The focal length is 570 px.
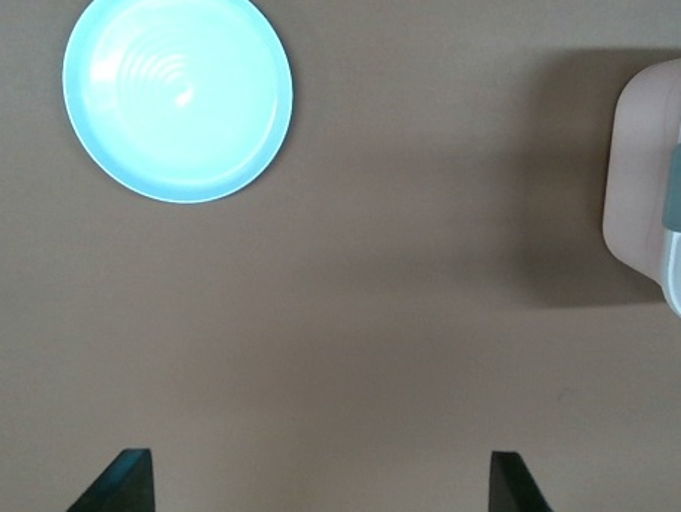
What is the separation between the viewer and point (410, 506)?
0.636 m

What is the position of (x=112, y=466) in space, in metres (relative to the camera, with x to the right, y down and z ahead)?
(-0.055, 0.051, 0.139)

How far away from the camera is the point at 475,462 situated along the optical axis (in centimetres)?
63.2

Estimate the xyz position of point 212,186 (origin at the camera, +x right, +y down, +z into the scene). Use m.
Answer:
(-0.113, -0.061, 0.511)

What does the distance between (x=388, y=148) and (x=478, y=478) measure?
0.385 m

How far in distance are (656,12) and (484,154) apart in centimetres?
20.9

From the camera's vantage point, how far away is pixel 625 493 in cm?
67.0

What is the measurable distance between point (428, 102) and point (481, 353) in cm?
26.3

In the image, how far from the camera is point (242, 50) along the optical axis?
1.603 feet

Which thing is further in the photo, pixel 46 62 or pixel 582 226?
pixel 582 226

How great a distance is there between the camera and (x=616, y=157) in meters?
0.531

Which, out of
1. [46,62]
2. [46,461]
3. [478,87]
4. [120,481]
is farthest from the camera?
[46,461]

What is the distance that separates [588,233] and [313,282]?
28.6 centimetres

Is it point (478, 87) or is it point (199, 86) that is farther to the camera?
point (478, 87)

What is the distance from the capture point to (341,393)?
1.932 feet

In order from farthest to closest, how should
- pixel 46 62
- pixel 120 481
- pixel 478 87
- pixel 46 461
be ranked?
pixel 46 461
pixel 478 87
pixel 46 62
pixel 120 481

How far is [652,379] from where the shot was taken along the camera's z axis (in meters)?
0.634

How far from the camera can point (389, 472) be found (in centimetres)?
62.1

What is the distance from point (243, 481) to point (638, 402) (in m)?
0.452

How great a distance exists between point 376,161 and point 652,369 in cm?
39.7

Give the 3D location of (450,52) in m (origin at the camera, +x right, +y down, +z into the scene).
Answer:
(0.100, -0.184, 0.516)

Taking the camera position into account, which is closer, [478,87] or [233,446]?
[478,87]

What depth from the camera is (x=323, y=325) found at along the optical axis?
567 mm
